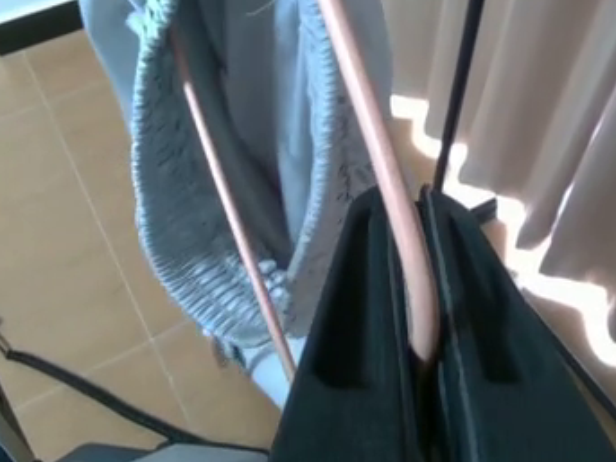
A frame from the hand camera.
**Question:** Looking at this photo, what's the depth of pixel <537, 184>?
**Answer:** Around 1.15 m

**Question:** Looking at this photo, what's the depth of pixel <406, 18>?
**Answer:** Around 1.32 m

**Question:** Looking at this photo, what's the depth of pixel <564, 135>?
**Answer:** Around 0.99 m

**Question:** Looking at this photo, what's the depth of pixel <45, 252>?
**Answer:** Around 1.35 m

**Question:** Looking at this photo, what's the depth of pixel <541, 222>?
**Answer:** Around 1.16 m

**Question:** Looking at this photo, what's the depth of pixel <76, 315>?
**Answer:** Around 1.25 m

